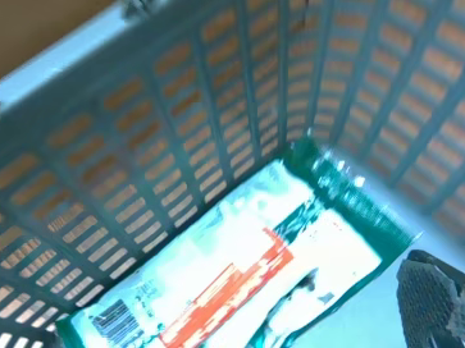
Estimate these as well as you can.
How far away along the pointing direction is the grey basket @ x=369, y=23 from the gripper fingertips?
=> 21.6 cm
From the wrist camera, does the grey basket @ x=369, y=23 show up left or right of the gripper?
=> Right
